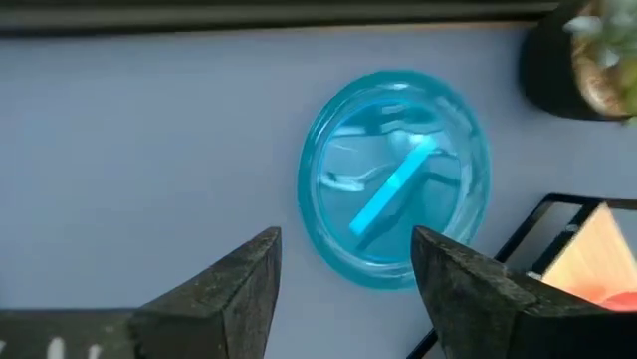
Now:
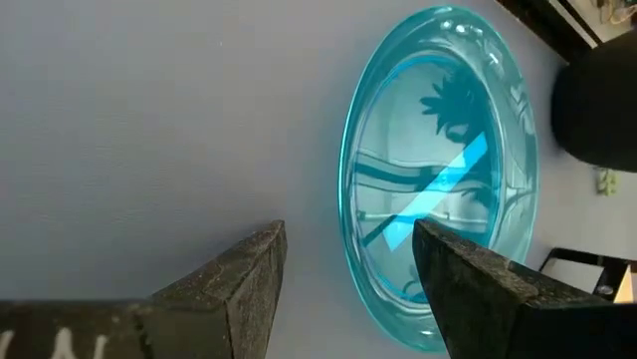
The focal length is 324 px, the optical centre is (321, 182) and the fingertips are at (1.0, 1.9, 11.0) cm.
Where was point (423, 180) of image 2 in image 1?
[381, 179]
